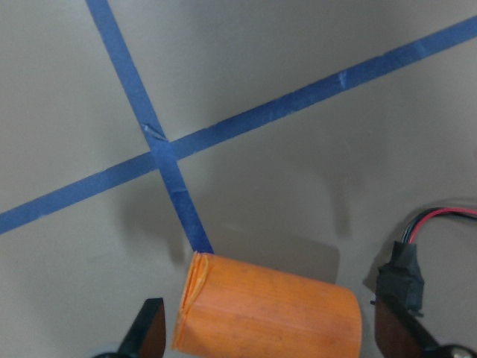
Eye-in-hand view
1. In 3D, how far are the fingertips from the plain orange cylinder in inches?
0.6 in
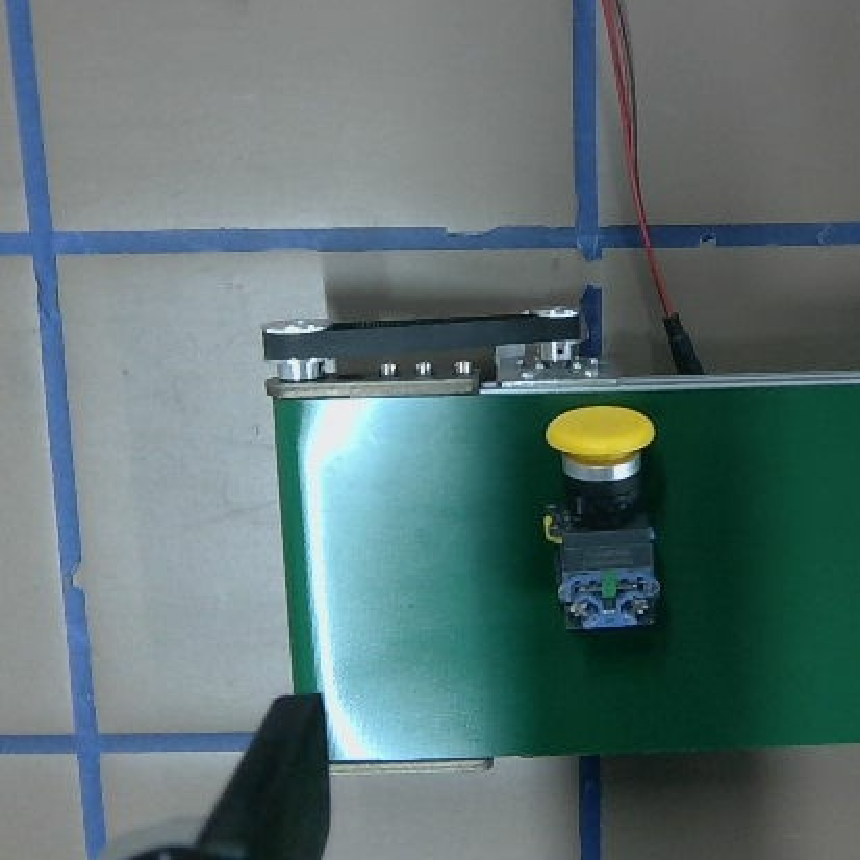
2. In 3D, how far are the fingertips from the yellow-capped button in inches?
7.7 in
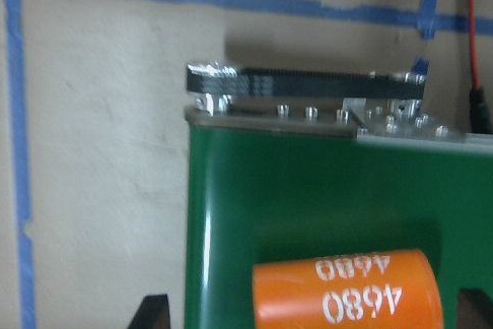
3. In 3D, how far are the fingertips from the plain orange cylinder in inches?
2.5 in
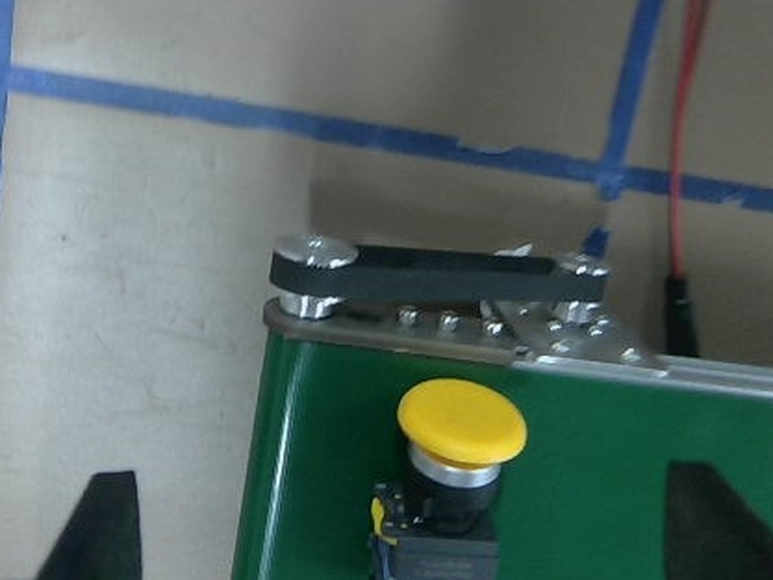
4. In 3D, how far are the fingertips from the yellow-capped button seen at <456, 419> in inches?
5.5 in
